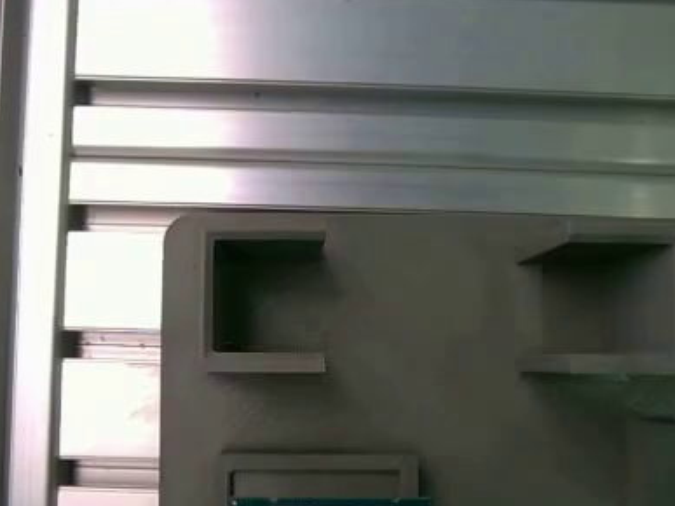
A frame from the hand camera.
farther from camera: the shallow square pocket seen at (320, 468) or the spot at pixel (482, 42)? The spot at pixel (482, 42)
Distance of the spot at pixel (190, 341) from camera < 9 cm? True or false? False
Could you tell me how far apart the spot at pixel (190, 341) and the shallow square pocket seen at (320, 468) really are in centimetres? Around 5.4 cm
